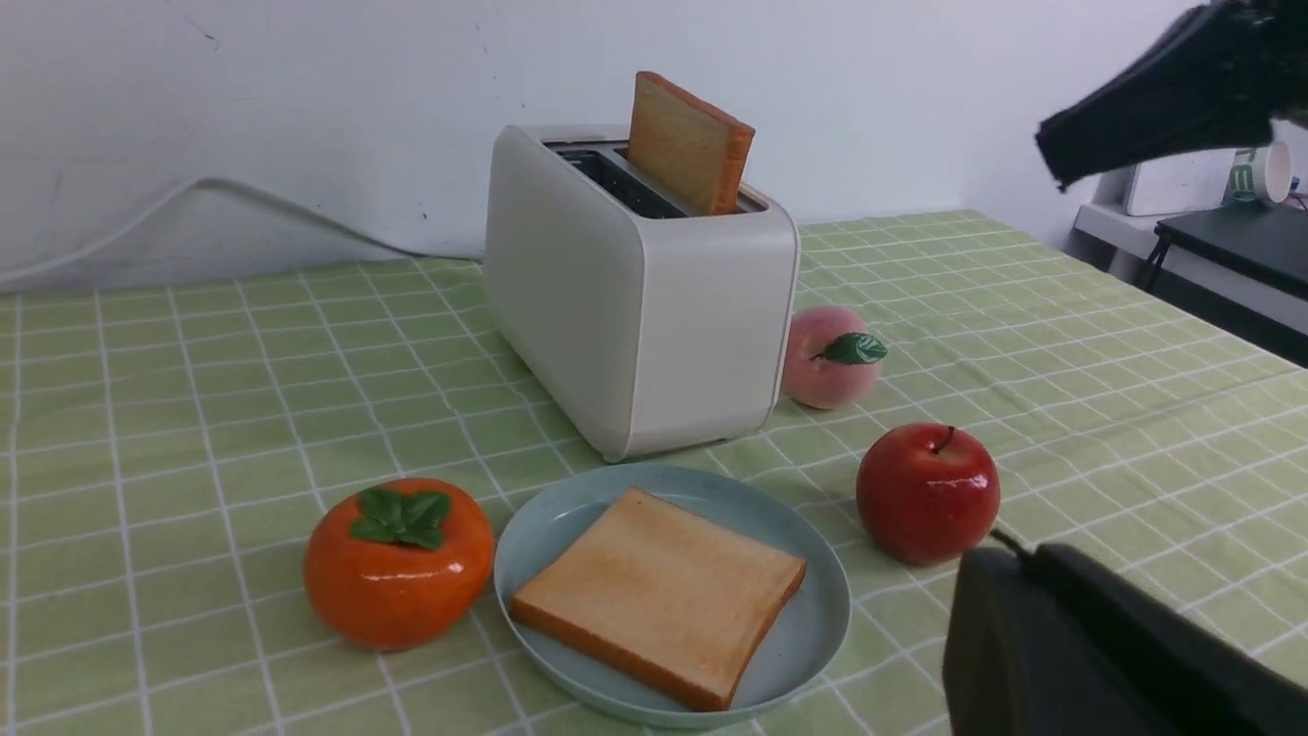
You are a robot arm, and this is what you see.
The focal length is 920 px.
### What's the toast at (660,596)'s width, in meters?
0.108 m

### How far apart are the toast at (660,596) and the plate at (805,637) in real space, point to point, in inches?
3.2 in

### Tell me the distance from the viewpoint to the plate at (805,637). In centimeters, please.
47.4 cm

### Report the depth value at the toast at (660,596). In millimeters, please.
456 mm

